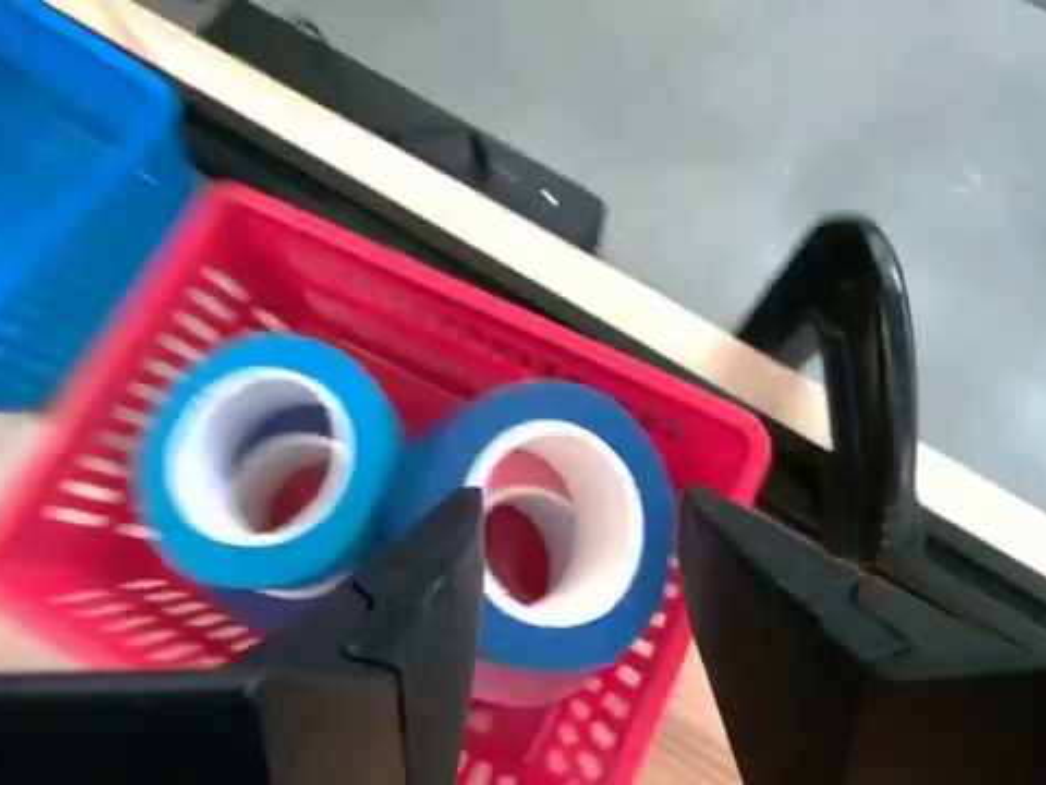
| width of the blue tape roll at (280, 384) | 58 mm |
